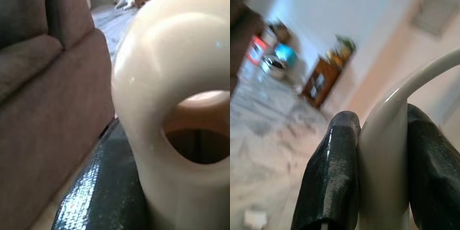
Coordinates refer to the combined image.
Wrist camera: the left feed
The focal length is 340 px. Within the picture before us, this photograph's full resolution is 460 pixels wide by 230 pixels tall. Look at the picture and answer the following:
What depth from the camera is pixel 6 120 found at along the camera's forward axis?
0.909 meters

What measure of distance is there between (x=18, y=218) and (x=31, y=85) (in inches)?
14.45

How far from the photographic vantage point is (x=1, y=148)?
35.70 inches

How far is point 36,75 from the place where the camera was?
0.980 m

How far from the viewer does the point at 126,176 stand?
66 millimetres

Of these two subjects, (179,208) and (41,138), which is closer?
(179,208)

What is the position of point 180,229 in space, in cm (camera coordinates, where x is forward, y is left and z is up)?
(6.5, -1.3, -2.2)

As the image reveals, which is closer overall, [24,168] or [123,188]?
[123,188]

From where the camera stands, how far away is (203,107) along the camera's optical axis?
6.3cm

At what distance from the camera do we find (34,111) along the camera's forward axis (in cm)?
96.9

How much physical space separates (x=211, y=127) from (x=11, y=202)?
0.955 m

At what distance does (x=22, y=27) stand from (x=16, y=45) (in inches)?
2.09

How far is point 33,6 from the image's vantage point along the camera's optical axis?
99.1 cm

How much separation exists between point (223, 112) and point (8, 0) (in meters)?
1.003

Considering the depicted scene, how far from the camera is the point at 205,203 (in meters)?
0.059

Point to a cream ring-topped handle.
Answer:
(209,107)

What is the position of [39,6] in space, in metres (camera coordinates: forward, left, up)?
(1.008, 0.217, 0.315)
